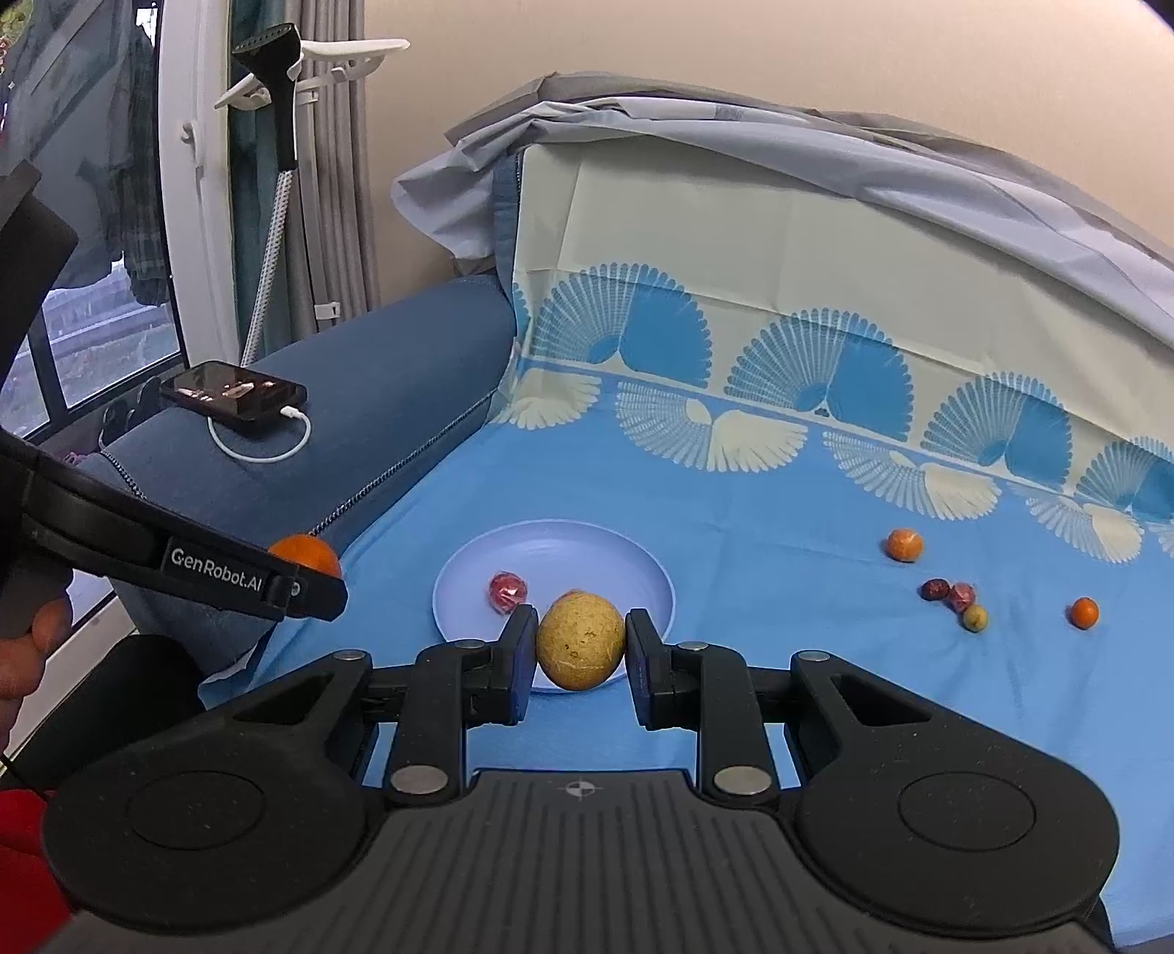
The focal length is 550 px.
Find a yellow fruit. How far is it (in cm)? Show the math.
Location: (580, 630)
Opposite edges: (542, 619), (617, 664)
Size in the image = sqrt((617 - 542)**2 + (664 - 619)**2) = 87 px
Actual size ~ 2.2 cm
Depth = focal length * actual size / size in the image = 550 * 2.2 / 87 = 13.9 cm
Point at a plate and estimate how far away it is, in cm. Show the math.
Location: (556, 558)
Opposite edges: (436, 582), (668, 577)
Size in the image = sqrt((668 - 436)**2 + (582 - 577)**2) = 232 px
Actual size ~ 20.1 cm
Depth = focal length * actual size / size in the image = 550 * 20.1 / 232 = 47.7 cm
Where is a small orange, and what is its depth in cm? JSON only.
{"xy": [307, 551], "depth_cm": 21.3}
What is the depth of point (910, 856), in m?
0.039
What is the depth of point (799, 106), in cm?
67.5
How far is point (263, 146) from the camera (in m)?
0.718
